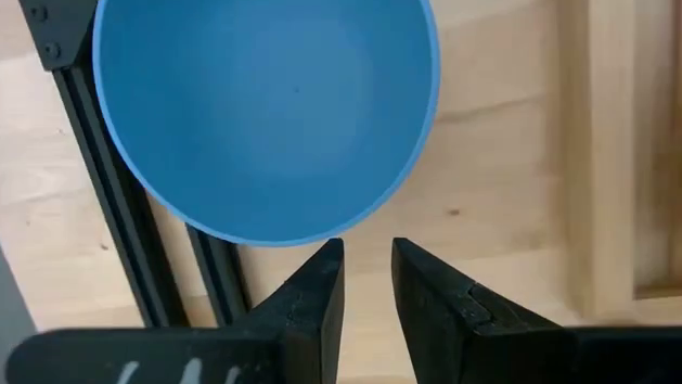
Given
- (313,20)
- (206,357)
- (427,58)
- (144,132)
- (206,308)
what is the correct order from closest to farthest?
(206,357) → (427,58) → (144,132) → (313,20) → (206,308)

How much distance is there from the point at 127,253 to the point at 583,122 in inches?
11.29

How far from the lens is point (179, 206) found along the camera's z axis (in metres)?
0.160

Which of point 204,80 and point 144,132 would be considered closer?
point 144,132

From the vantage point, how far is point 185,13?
179 millimetres

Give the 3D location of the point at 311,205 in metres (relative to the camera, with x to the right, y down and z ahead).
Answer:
(-0.015, 0.007, 0.186)

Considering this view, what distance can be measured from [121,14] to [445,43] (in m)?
0.162

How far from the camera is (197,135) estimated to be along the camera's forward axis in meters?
0.190

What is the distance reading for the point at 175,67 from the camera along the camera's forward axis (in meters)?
0.184

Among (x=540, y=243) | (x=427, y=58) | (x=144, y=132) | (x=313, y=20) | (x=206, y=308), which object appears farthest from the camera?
(x=206, y=308)

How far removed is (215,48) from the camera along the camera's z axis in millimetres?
195

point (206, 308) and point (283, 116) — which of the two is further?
point (206, 308)

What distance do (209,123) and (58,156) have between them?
119 mm

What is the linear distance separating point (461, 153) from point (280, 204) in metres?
0.111

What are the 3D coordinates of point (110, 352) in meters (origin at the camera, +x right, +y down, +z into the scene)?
(-0.023, 0.016, 0.034)

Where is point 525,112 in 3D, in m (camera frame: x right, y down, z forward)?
(0.107, -0.046, 0.202)

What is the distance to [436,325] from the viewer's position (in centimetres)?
7.1

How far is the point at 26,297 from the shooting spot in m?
0.264

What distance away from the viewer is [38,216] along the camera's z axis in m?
0.242

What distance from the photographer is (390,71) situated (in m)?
0.178

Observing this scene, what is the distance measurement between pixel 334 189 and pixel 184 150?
0.262 feet

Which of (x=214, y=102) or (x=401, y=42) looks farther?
(x=214, y=102)

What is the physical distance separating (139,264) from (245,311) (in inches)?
3.02
